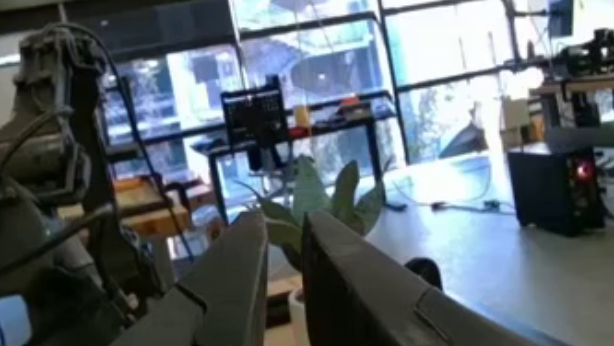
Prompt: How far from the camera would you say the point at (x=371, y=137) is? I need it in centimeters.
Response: 486

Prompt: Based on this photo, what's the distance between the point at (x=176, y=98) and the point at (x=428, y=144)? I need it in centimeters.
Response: 213

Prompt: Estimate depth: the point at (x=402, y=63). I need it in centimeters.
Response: 506

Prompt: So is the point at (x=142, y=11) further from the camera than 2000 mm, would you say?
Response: yes

